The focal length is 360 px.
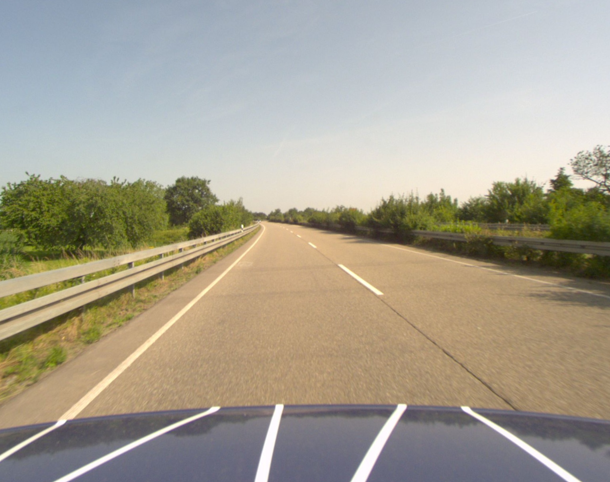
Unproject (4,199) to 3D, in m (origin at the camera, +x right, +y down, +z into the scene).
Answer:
(-30.18, -4.17, 34.06)

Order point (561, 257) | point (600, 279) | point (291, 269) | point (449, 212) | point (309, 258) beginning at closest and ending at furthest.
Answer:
1. point (600, 279)
2. point (561, 257)
3. point (291, 269)
4. point (309, 258)
5. point (449, 212)

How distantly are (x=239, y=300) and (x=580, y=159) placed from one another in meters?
49.3

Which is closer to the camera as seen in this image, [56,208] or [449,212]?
[56,208]

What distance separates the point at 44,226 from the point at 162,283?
3028 centimetres

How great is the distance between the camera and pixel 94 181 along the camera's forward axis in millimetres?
37491

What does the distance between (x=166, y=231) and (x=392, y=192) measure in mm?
50036

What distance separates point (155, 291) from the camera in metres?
8.85

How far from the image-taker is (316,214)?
62.9 metres

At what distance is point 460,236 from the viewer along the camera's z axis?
1499 cm

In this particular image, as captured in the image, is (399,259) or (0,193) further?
(0,193)

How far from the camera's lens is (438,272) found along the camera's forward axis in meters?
10.8

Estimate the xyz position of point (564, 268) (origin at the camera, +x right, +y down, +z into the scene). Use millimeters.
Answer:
(6781, 691, 10127)

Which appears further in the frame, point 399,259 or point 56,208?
point 56,208

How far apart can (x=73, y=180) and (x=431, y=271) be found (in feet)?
112

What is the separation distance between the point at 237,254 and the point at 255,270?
6.21 metres

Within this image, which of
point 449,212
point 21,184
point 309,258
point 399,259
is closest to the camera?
point 399,259

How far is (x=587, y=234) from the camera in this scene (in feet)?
29.8

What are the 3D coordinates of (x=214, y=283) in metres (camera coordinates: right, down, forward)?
(-2.55, 1.16, 9.94)

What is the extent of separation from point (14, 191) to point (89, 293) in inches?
1501

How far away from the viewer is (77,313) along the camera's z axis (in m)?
4.94

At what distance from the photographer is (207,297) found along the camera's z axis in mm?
8011

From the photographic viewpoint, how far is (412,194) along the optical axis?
848 inches
